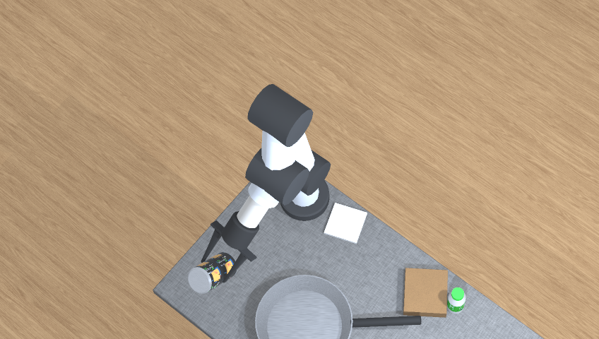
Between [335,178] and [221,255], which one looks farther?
[335,178]

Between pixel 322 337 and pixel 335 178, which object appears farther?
pixel 335 178

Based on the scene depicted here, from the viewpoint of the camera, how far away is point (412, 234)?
4.233 metres

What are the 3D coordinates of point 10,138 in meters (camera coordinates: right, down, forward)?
(-0.990, -0.108, 4.443)

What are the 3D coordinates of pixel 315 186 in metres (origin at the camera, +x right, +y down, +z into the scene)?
(0.039, 0.043, 3.192)

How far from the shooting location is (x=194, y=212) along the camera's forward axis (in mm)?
4298

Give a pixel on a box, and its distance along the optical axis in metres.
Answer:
(425, 292), 3.216 metres

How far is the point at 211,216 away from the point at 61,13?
3.192 feet

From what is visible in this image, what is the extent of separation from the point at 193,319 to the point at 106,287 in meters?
1.020

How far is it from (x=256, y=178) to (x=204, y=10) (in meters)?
1.838

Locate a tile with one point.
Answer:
(345, 223)

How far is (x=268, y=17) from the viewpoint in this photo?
4598 mm

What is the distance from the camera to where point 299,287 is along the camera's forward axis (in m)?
3.256

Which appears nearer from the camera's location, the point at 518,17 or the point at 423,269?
the point at 423,269

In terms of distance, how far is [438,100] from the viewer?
174.48 inches

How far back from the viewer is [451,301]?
316.4 centimetres

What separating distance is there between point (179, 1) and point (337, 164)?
0.859 meters

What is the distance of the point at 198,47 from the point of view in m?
4.559

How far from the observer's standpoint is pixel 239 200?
3.377m
